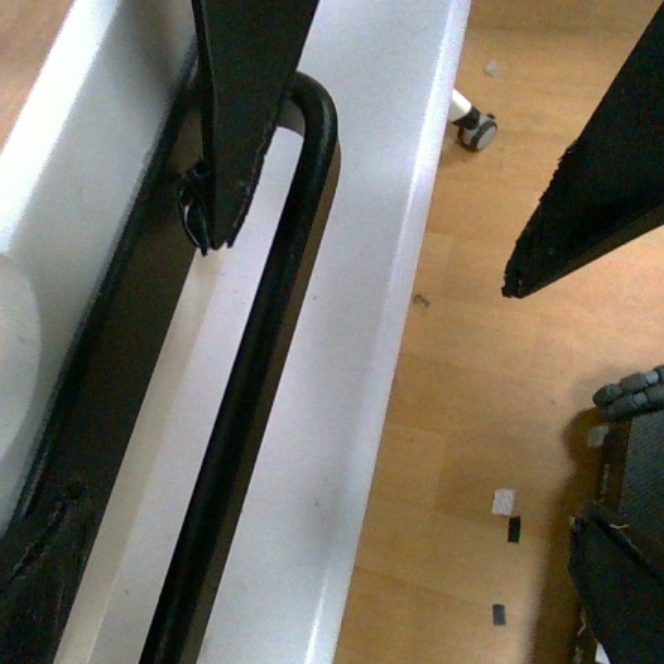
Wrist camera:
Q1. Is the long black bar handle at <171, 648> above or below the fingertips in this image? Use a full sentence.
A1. In the image, the long black bar handle at <171, 648> is below the fingertips.

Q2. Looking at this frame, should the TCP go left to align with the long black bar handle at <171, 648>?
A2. Yes.

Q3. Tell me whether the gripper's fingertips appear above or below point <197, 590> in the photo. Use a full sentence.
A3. In the photo, the gripper's fingertips are above point <197, 590>.

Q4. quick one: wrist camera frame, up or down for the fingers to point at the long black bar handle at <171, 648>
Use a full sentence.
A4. Aiming the end effector at the long black bar handle at <171, 648> requires, in the camera image, a move down.

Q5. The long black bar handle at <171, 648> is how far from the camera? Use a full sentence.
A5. The long black bar handle at <171, 648> lies at roughly 10.2 cm from the camera.

